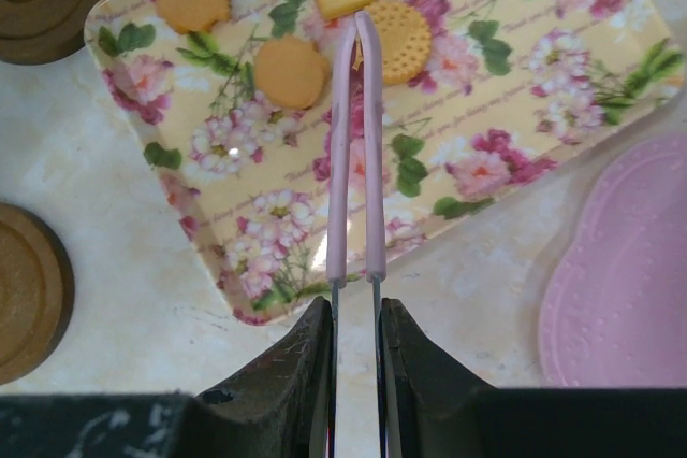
How far are the pincers' tips from the floral tray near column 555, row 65?
21.0 cm
